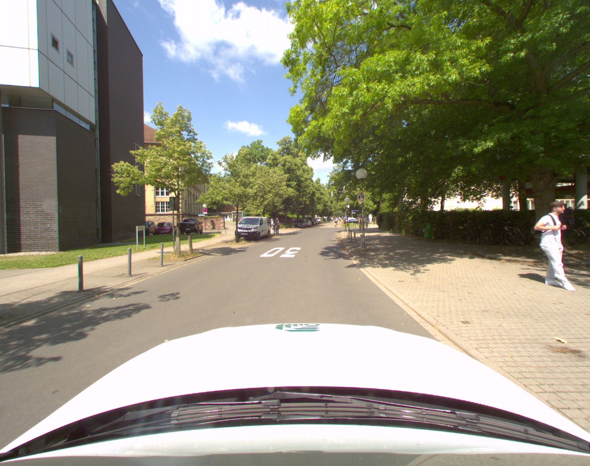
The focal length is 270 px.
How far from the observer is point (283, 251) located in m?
13.4

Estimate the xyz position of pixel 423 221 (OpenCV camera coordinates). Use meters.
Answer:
(8.69, -0.79, 18.42)

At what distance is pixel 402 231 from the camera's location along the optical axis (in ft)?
78.8

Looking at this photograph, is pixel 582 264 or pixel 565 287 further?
pixel 582 264

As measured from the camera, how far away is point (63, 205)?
13995 mm

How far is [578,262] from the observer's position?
7.53 metres

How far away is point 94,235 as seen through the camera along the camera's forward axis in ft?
56.5

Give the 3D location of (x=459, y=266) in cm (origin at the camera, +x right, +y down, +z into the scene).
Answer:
(478, 95, 803)

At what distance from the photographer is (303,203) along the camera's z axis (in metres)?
51.9

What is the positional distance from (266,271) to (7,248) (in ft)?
45.6

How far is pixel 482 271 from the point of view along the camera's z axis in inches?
287

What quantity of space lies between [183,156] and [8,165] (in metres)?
9.81

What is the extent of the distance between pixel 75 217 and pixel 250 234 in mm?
10725

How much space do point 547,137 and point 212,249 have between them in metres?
14.5

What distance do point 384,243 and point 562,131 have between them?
29.3 ft

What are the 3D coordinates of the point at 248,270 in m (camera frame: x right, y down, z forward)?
(-1.38, 1.09, 8.16)

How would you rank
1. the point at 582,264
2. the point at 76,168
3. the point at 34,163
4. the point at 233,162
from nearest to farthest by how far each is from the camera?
1. the point at 582,264
2. the point at 34,163
3. the point at 76,168
4. the point at 233,162

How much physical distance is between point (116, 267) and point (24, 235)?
8.18 metres

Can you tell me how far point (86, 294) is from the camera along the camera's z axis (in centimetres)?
585

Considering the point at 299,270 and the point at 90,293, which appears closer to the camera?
the point at 90,293

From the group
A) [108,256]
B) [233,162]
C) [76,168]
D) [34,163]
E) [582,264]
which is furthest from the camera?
[233,162]

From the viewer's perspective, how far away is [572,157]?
361 inches
